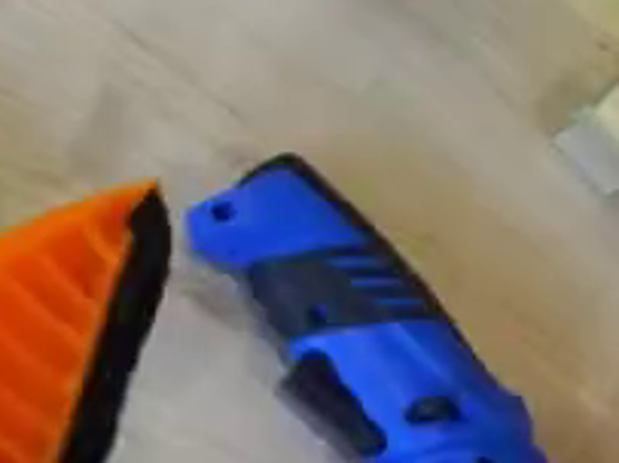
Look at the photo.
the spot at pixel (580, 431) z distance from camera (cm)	38.1
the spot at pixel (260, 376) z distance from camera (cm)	34.9
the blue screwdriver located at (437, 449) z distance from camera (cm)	31.6
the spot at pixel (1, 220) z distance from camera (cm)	33.5
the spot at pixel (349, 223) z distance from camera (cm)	33.1
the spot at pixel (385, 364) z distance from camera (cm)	32.1
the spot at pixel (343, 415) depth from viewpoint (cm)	32.2
